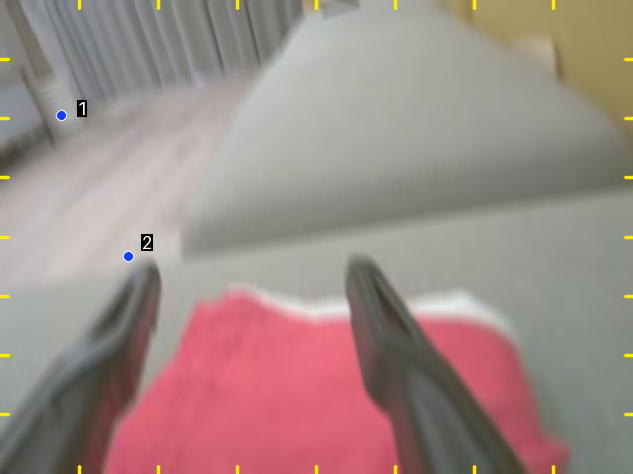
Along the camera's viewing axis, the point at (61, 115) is 3.01 meters out.
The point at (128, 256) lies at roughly 1.25 meters from the camera.
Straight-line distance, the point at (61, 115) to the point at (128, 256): 2.34 meters.
